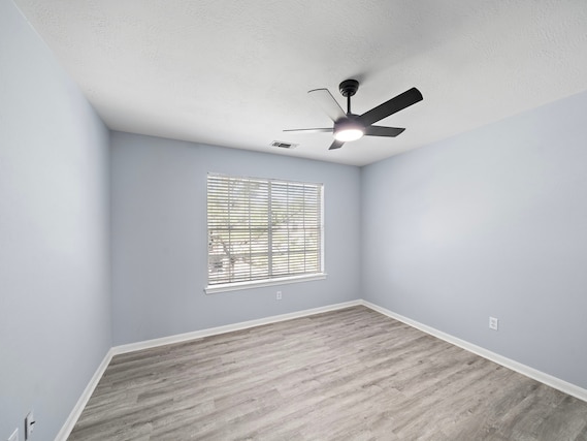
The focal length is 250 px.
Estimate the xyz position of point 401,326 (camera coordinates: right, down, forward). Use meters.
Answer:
(1.58, 1.54, 3.50)

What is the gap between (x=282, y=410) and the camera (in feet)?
6.49

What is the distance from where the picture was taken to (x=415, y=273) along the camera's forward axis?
354cm

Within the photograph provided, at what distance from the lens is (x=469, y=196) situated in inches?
112

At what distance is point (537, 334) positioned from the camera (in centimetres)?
225

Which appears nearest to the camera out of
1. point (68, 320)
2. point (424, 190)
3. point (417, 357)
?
point (68, 320)

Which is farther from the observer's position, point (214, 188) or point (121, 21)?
point (214, 188)

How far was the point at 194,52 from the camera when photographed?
1639 millimetres

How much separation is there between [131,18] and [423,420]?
322 cm

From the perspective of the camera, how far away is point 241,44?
155 centimetres

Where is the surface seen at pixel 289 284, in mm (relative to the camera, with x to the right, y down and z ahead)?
(-48, 1016, 3931)

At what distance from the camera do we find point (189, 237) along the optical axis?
3338 mm

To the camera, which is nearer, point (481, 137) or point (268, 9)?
point (268, 9)

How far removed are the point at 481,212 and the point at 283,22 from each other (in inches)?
110

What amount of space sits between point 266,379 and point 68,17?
295 centimetres

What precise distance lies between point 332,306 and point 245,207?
2.27 metres

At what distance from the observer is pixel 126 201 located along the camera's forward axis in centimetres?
303

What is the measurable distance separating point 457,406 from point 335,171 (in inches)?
135

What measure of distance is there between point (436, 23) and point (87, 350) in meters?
3.49

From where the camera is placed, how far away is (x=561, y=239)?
6.92ft

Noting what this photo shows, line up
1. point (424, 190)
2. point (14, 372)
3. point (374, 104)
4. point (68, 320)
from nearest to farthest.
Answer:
point (14, 372) < point (68, 320) < point (374, 104) < point (424, 190)

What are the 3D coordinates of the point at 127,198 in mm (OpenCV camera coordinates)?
(-1946, -255, 3035)

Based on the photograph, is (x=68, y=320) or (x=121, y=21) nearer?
(x=121, y=21)
